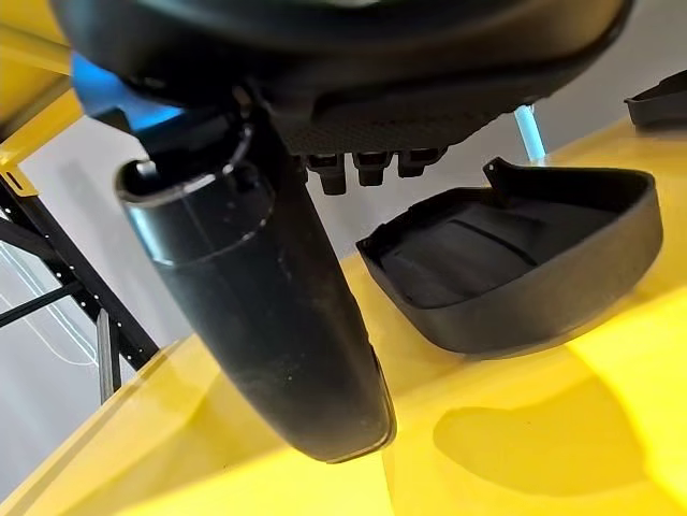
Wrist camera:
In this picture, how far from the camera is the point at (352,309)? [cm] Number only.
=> 7.2
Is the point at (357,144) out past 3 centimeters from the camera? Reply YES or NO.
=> YES
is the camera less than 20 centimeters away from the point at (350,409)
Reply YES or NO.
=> YES
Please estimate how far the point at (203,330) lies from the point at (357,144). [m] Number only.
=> 0.048
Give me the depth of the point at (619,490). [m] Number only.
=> 0.074
